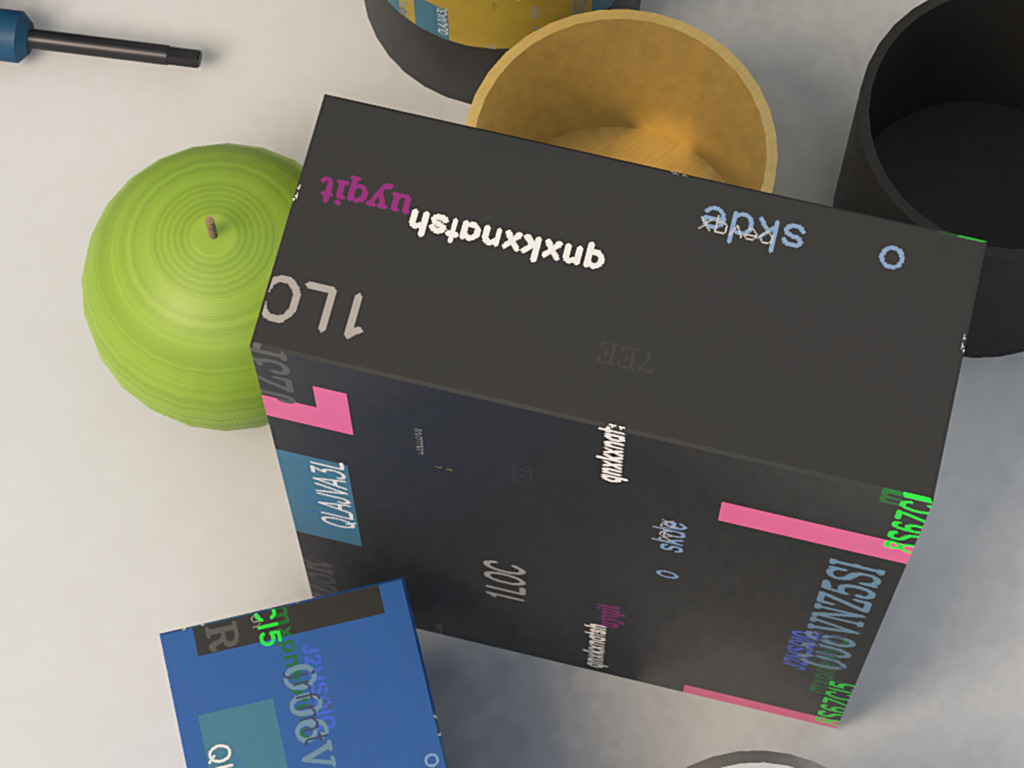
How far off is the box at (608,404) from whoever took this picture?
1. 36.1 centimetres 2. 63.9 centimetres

2.

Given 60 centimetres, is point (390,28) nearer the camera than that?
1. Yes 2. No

2.

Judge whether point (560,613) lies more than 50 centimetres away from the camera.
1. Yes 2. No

1.

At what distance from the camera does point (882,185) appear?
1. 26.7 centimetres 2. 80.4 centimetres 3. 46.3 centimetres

2.

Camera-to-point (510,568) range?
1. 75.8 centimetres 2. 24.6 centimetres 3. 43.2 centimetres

1.

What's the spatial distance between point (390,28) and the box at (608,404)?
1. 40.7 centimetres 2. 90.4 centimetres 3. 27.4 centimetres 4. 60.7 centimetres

3.

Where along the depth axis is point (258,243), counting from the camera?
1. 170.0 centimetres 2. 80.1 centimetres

2.

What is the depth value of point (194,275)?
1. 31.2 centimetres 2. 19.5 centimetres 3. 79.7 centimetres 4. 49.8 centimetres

3.

